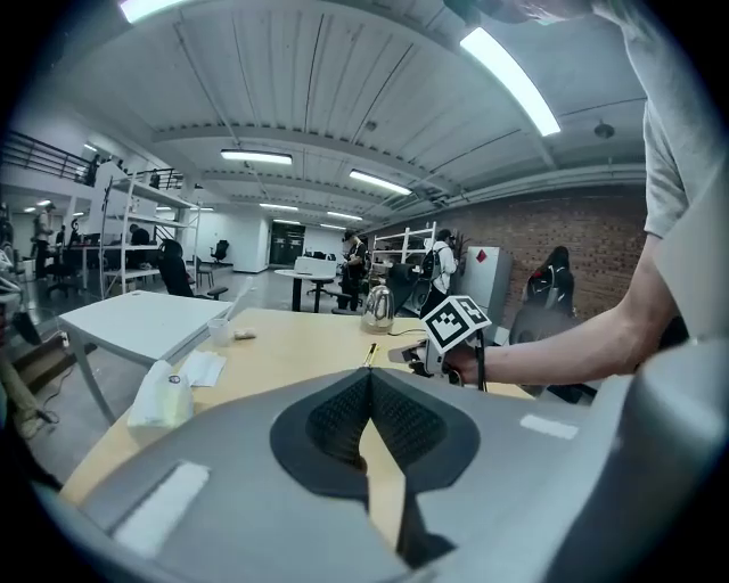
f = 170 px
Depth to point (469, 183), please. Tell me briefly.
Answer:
Roughly 270 centimeters from the viewpoint.
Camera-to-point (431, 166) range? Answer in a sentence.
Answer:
I'd estimate 250 centimeters.
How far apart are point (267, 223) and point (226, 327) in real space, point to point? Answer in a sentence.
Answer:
I get 566 centimeters.
